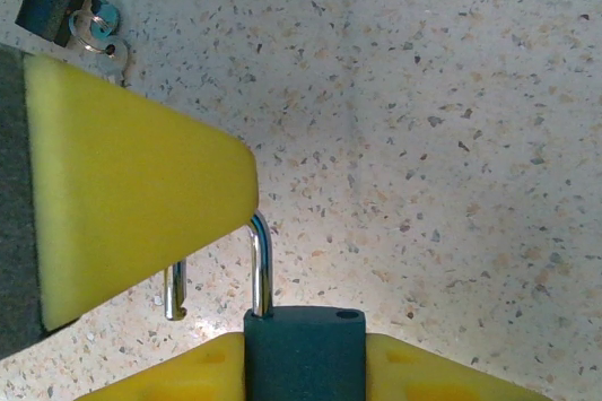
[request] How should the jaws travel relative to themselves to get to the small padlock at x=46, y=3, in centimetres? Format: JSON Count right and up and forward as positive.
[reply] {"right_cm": -11.9, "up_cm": 6.2, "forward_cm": 15.0}
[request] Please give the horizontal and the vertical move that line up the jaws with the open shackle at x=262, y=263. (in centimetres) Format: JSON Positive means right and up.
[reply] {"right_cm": -0.9, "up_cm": 2.0}
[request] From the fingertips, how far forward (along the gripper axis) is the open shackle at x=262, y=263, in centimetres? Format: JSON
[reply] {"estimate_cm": 0.6}
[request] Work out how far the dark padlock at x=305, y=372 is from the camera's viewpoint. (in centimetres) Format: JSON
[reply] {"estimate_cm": 8.3}
